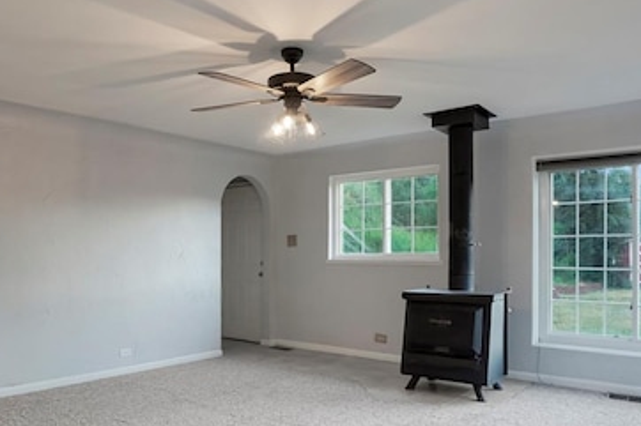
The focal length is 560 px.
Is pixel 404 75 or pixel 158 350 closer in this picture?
pixel 404 75

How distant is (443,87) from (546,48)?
894 mm

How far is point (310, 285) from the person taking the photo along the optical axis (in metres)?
6.71

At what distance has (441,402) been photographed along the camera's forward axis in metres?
4.43

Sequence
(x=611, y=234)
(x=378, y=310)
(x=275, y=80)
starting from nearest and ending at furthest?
(x=275, y=80)
(x=611, y=234)
(x=378, y=310)

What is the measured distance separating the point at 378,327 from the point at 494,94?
9.13ft

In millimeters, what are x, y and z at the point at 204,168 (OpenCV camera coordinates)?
(-1296, -479, 6139)

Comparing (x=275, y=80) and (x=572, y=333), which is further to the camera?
(x=572, y=333)

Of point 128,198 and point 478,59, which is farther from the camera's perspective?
point 128,198

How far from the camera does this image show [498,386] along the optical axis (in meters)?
4.88

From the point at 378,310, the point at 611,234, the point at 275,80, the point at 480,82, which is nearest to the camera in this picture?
the point at 275,80

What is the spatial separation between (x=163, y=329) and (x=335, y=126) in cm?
269

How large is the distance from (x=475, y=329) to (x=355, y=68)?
2526mm

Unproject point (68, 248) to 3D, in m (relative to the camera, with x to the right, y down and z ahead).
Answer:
(-2.27, 0.32, 4.81)

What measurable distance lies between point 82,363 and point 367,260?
10.4 ft

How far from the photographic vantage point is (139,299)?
5351 millimetres

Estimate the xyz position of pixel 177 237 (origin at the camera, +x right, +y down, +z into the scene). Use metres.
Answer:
(-1.52, 0.27, 5.79)

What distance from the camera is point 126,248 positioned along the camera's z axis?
5291 millimetres

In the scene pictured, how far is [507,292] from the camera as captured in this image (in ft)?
17.3

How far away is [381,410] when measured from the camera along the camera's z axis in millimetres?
4116

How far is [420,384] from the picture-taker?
5038 mm

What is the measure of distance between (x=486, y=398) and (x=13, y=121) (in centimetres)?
450

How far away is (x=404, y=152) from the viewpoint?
20.1 ft
